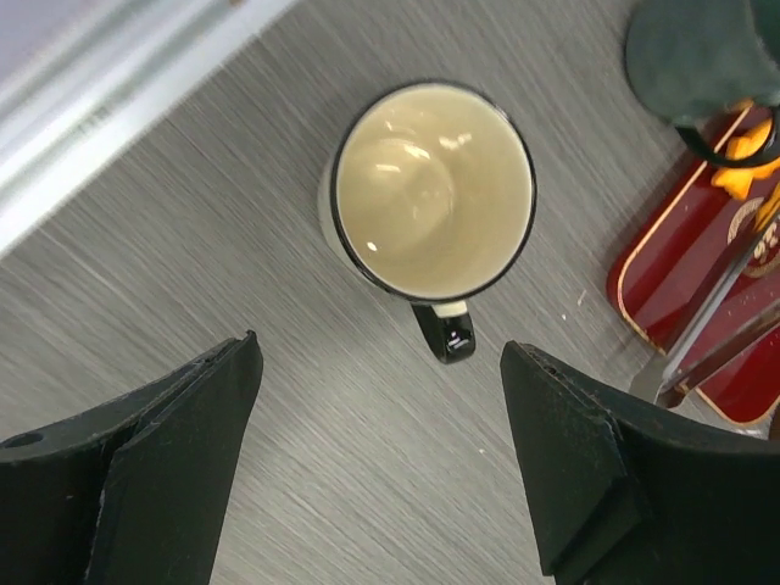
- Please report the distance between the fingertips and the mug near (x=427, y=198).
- 5.8 in
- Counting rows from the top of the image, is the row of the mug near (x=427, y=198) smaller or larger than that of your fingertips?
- smaller
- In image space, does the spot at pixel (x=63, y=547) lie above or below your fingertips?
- below
